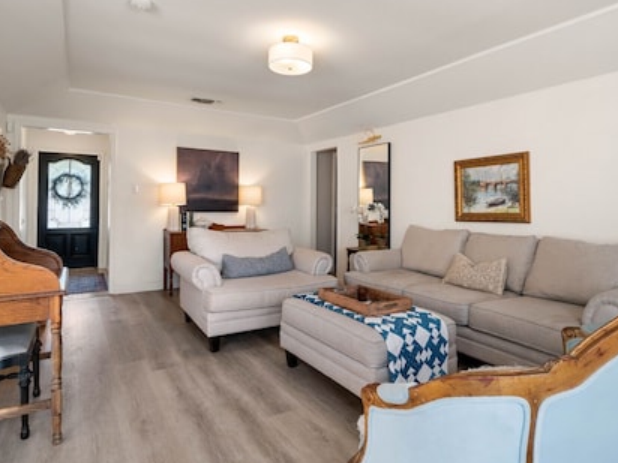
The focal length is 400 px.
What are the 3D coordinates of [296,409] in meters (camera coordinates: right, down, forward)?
(-0.07, 1.01, 2.34)

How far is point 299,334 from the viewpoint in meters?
2.73

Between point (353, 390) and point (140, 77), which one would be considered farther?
point (140, 77)

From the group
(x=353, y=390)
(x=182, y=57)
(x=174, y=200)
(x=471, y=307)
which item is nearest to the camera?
(x=353, y=390)

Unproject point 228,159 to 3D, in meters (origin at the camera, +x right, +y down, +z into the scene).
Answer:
(-1.18, -1.07, 5.88)

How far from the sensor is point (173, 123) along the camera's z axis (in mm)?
5299

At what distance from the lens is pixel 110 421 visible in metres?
2.18

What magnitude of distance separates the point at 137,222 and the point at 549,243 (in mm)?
4695

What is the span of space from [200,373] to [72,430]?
2.79 ft

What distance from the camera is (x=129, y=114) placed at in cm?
495

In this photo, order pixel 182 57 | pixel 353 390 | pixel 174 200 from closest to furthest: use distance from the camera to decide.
1. pixel 353 390
2. pixel 182 57
3. pixel 174 200

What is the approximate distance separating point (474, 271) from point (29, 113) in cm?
502

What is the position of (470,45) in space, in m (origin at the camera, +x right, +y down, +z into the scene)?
(1.27, -1.47, 3.10)

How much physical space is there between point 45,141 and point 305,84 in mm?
4677

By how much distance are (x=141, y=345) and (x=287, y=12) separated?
9.11ft

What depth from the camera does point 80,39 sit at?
309cm

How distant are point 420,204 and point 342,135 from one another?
1.76m

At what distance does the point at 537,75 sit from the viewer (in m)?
3.24

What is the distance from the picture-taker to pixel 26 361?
1926 mm

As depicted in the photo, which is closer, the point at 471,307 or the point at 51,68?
the point at 471,307

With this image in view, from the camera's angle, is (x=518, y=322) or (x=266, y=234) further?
(x=266, y=234)

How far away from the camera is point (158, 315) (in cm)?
420

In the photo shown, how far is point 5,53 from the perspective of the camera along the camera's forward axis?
2.91m
